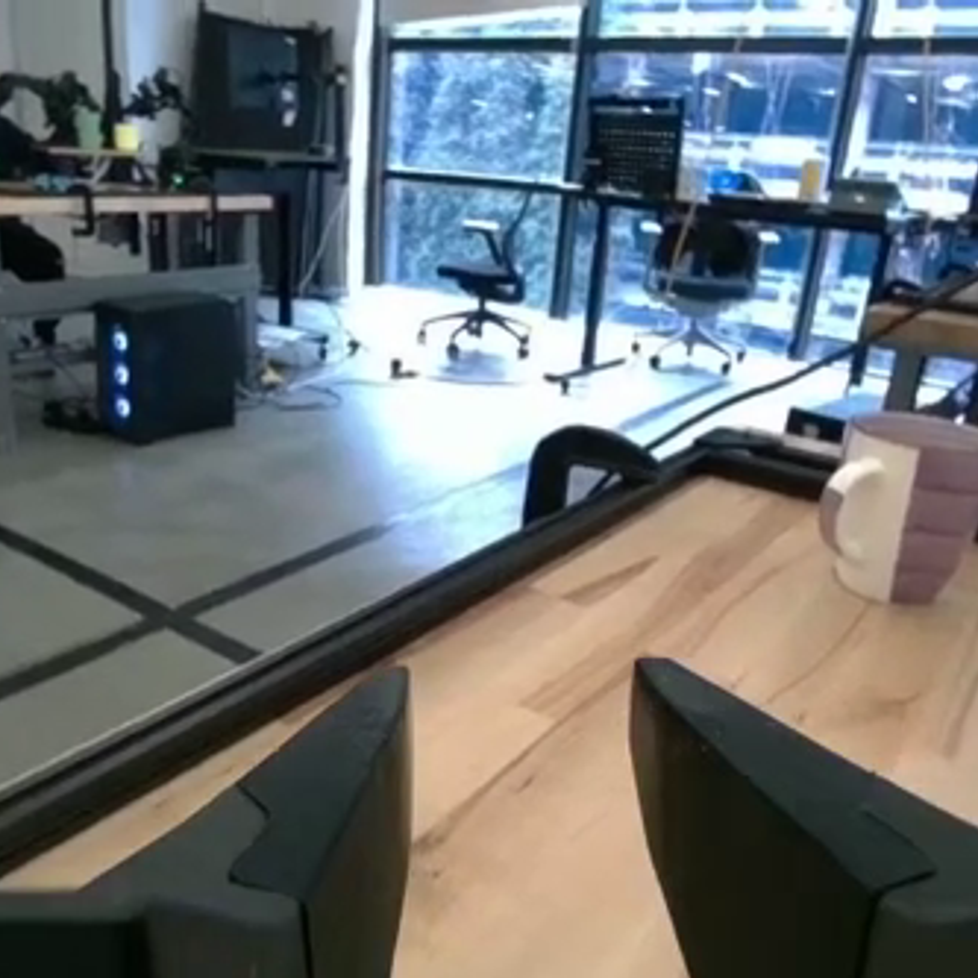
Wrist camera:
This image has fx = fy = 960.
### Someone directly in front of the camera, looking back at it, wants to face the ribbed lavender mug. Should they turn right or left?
Left.

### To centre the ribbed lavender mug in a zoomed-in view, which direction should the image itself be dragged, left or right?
Left.

